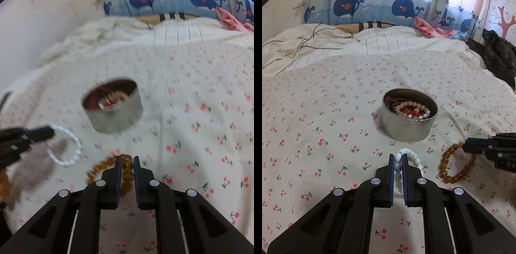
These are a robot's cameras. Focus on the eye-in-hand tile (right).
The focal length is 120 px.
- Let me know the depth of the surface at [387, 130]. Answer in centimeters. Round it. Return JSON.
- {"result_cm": 20}
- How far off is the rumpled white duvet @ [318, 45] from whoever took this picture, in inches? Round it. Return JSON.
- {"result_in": 19}
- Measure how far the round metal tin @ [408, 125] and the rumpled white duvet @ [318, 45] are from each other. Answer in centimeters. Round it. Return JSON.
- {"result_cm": 70}
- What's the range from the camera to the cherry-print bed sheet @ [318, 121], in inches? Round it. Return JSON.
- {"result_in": 8}
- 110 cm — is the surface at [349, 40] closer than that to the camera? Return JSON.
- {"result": true}
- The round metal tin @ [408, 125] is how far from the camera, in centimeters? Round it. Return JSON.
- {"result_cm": 17}
